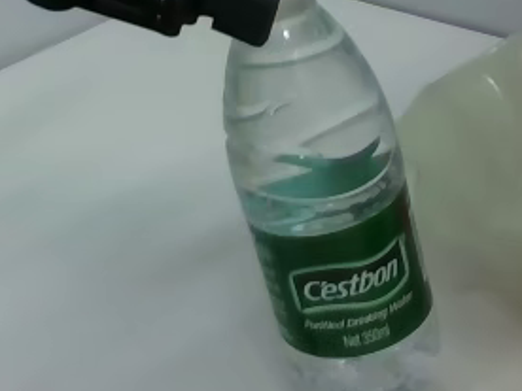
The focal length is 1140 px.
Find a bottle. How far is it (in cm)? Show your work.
Location: (313, 144)
Edges: (238, 192), (400, 151)
Span in pixels = √((400 − 238)² + (192 − 151)²) = 167 px
Real span ≈ 5.9 cm
Distance from the camera = focal length × real span ÷ span in pixels = 1140 × 5.9 ÷ 167 = 40.3 cm
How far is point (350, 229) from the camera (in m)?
0.398
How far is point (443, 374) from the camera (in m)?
0.461
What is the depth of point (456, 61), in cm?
70.8
